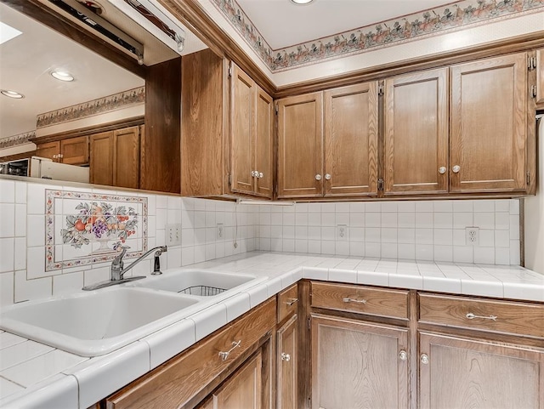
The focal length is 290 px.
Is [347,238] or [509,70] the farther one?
[347,238]

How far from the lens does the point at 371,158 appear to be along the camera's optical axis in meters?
1.84

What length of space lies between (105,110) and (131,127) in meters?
0.13

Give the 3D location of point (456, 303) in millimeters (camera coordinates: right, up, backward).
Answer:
(880, -473, -1393)

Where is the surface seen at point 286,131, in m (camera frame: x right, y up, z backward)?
(0.11, 0.52, -2.09)

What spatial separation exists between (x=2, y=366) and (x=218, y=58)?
151cm

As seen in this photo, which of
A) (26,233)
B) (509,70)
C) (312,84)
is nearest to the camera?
(26,233)

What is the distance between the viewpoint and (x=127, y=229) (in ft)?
4.47

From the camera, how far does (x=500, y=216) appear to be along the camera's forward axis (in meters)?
1.81

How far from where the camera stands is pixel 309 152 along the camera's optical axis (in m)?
2.02

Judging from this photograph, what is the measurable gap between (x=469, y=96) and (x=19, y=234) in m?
2.18

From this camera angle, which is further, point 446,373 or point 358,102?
point 358,102

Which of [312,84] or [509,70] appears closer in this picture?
[509,70]

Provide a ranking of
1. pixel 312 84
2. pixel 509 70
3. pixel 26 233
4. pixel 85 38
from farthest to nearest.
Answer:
pixel 312 84 → pixel 509 70 → pixel 85 38 → pixel 26 233

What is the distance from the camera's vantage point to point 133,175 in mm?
1420

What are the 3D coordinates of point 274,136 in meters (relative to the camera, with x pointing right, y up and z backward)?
(0.02, 0.49, -2.12)

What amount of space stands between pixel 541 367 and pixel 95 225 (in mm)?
2001

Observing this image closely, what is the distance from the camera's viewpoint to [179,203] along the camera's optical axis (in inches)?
65.9

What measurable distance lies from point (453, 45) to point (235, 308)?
1.89 m

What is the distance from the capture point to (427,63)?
172cm

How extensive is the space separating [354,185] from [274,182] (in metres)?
0.57

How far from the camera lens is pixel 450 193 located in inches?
65.5

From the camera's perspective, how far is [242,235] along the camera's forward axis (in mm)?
2316
